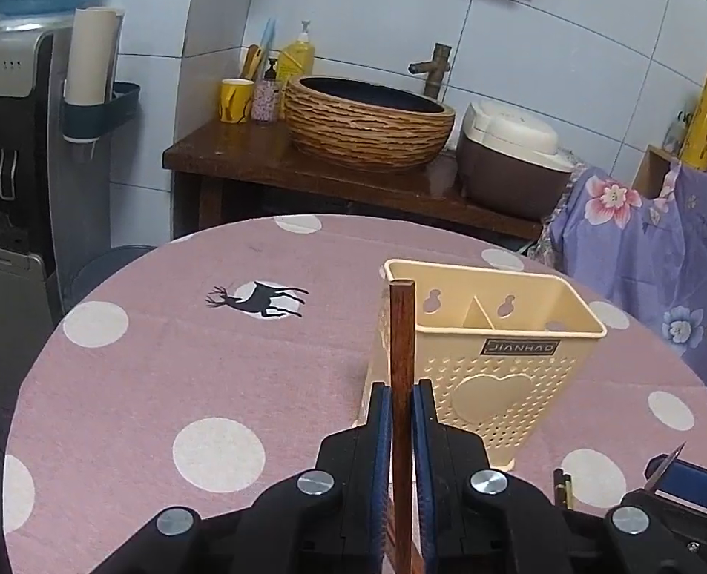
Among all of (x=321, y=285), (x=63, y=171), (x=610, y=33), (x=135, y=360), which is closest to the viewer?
(x=135, y=360)

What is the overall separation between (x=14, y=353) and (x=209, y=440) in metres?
0.867

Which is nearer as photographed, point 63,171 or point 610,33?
point 63,171

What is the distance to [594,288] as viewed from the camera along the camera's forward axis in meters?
0.840

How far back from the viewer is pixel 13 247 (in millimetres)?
722

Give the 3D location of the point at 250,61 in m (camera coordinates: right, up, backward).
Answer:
(-0.288, 0.596, -1.093)

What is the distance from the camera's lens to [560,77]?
1.115m

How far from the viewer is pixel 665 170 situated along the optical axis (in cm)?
111.2

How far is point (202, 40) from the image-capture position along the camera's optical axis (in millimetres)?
849

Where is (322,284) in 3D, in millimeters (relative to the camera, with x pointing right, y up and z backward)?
(-37, 3, -534)

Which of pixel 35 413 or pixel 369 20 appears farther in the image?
pixel 369 20

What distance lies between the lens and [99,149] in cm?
83.6

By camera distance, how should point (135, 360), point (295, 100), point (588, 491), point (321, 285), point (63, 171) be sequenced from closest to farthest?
1. point (588, 491)
2. point (135, 360)
3. point (321, 285)
4. point (63, 171)
5. point (295, 100)

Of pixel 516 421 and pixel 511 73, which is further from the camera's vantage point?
pixel 511 73

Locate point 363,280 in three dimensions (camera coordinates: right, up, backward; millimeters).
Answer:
(12, 8, -557)

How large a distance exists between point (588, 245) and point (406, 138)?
432 mm

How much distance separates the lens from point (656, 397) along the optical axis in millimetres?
449

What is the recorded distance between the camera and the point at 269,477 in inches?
12.14

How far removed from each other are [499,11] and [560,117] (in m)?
0.366

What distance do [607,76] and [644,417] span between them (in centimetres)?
111.5

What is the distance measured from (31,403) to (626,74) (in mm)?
1519

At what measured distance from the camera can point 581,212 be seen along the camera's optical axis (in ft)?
2.834

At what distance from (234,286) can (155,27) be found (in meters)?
0.641
